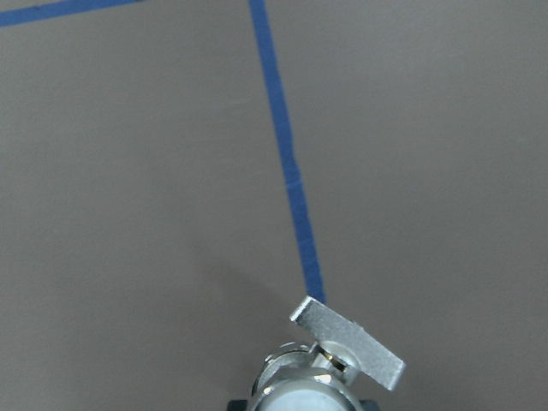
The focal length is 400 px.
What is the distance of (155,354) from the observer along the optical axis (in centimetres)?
22.7

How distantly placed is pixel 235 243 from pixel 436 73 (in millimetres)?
163

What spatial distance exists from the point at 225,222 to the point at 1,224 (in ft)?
0.433

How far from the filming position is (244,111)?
0.242 m

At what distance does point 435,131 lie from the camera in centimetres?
24.4

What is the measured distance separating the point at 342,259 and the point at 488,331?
95mm

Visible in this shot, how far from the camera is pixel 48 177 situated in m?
0.236

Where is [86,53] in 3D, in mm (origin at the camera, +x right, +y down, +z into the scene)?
(-115, -95, 245)

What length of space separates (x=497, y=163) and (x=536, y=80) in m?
0.061

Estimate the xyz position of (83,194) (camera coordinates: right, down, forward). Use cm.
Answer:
(-11.3, -0.7, 23.5)

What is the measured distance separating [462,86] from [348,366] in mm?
186

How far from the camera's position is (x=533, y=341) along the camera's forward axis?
0.762 feet

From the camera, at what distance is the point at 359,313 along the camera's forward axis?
231 millimetres

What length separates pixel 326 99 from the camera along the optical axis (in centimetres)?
24.4

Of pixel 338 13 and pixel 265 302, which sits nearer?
pixel 265 302

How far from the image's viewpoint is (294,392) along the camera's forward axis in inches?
5.49

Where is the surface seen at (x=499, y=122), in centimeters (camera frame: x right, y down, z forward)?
(14.0, -5.2, 24.5)

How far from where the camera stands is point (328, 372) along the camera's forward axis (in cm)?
15.3

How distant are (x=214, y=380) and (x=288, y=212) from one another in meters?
0.104
